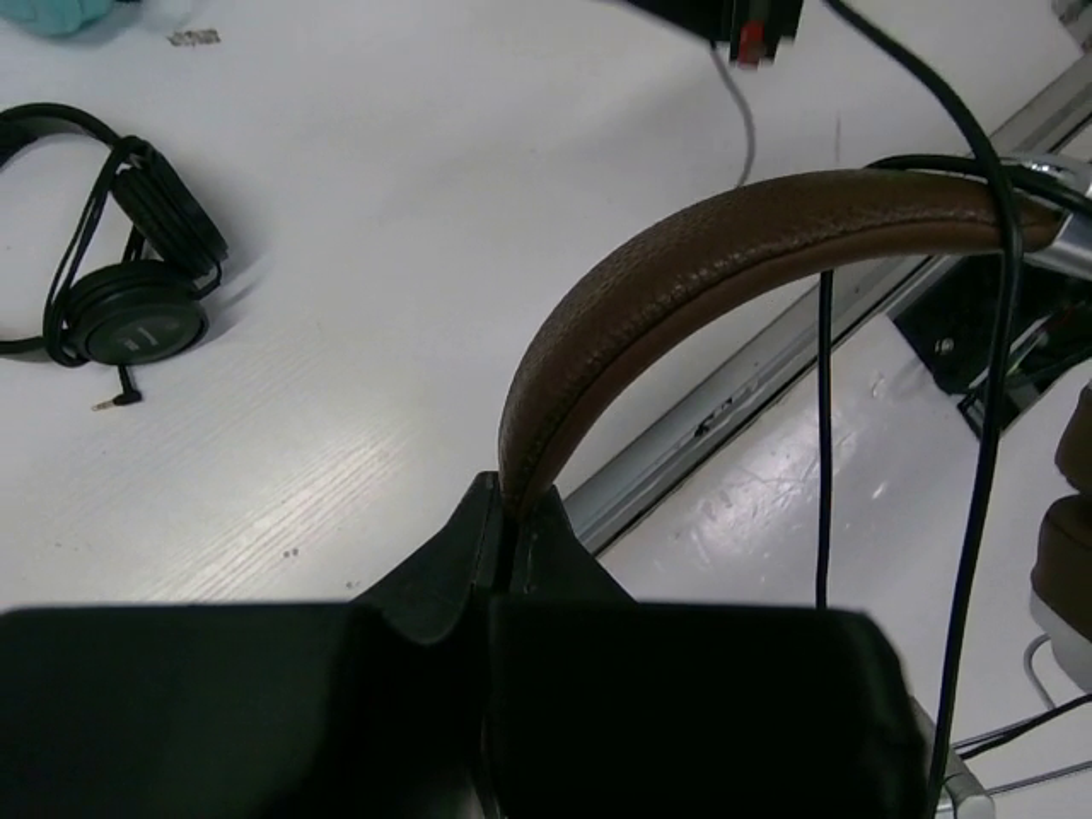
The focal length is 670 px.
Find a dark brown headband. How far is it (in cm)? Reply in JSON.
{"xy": [760, 238], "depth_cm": 9.8}
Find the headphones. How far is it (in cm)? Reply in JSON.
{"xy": [133, 311], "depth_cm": 35.2}
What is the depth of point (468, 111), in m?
0.45
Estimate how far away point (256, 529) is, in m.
0.41
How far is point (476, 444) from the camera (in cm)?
43.2
